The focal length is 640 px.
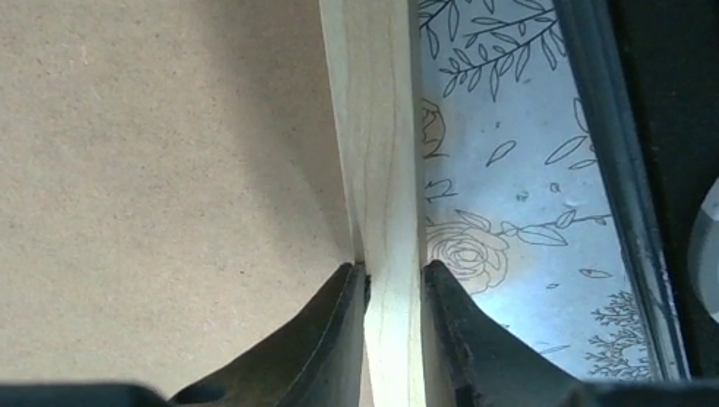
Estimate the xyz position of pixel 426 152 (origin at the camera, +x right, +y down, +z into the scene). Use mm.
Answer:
(15, -11, 140)

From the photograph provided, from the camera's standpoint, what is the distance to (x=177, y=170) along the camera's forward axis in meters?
0.153

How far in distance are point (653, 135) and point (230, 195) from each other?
106mm

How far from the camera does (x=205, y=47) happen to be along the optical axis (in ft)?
0.425

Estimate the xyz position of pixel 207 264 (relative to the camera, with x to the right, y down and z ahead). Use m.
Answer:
(-0.041, 0.016, 0.173)

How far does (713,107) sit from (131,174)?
130 millimetres

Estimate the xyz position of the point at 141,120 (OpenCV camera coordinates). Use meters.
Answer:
(-0.049, -0.019, 0.146)

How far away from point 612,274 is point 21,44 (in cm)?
14.6

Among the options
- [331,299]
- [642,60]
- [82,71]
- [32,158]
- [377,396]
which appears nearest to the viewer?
[642,60]

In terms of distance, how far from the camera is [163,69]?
13.5 centimetres

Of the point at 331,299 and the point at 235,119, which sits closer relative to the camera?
the point at 331,299

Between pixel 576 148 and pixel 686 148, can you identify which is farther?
pixel 576 148

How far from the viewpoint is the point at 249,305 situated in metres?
0.180

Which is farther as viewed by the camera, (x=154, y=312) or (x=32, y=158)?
(x=154, y=312)

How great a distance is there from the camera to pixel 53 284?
191 millimetres

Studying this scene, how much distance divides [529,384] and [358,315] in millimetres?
64

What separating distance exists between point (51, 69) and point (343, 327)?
89mm

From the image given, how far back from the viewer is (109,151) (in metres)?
0.153

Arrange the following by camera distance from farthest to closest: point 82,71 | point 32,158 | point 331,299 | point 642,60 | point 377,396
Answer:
point 377,396
point 32,158
point 82,71
point 331,299
point 642,60

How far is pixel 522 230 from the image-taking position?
15.0 centimetres

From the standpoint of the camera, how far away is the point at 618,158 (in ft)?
0.239

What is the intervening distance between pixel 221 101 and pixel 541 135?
0.225 feet

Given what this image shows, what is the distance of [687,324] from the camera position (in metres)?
0.091
